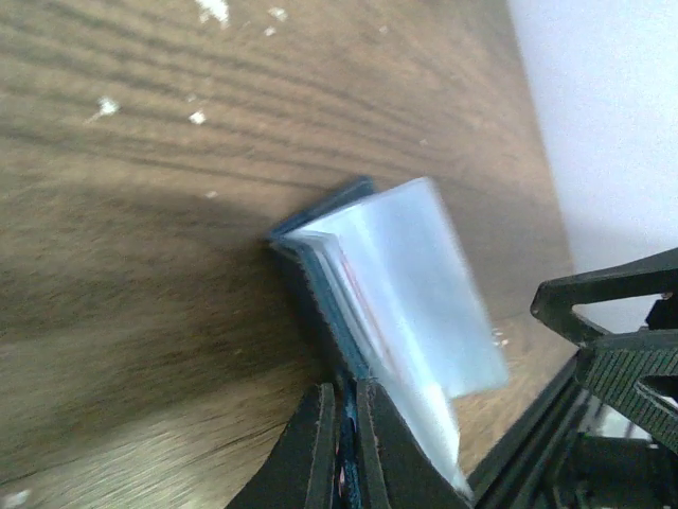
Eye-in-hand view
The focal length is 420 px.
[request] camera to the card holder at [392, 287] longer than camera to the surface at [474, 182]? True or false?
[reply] false
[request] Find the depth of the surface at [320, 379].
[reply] 17.6 centimeters
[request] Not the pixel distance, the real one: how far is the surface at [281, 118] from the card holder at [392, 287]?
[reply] 9.4 centimeters
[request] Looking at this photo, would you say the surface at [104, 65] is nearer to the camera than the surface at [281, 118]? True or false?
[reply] true
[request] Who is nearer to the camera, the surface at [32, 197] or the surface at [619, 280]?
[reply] the surface at [32, 197]
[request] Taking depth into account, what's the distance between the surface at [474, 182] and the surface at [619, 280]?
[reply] 23.3 centimeters
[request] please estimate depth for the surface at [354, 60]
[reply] 25.7 centimeters
